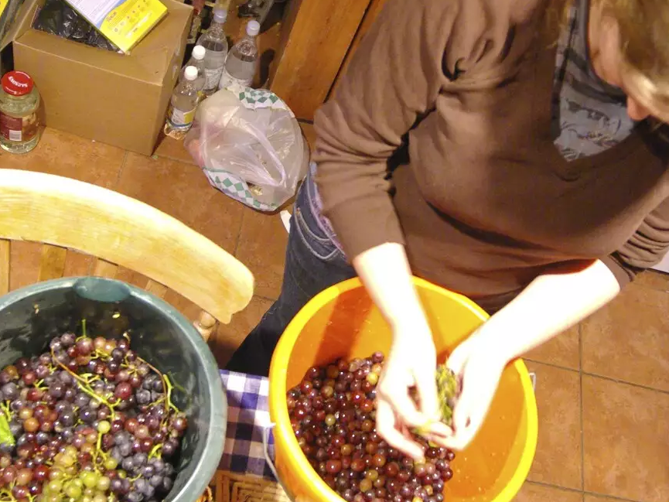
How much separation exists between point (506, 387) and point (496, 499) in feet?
0.52

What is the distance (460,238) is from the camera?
1.05 meters

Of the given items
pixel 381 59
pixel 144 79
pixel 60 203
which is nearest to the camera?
pixel 381 59

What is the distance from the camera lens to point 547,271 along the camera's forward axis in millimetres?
1102

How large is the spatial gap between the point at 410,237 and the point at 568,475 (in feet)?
4.21

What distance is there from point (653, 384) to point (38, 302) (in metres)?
1.92

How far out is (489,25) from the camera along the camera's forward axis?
0.81 meters

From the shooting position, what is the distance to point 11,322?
32.0 inches

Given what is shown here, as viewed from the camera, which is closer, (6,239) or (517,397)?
(517,397)

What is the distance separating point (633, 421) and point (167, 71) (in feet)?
5.12

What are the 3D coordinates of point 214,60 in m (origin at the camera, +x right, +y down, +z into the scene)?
(-0.34, -0.54, 2.31)

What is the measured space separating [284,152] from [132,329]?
1403 millimetres

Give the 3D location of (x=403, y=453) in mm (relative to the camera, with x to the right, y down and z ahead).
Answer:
(78, 224, 918)

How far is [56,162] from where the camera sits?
87.5 inches

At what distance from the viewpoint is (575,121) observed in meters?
0.83

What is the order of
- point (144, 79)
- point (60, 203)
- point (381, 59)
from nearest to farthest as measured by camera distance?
point (381, 59)
point (60, 203)
point (144, 79)

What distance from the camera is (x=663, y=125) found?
2.72 ft

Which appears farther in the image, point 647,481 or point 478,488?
point 647,481

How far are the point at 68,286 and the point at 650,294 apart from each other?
6.64 feet

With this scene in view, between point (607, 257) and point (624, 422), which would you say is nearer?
point (607, 257)

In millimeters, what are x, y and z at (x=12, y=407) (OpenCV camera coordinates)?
(-307, 148, 823)

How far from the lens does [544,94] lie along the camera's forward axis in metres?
0.82

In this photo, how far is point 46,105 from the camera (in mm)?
2187
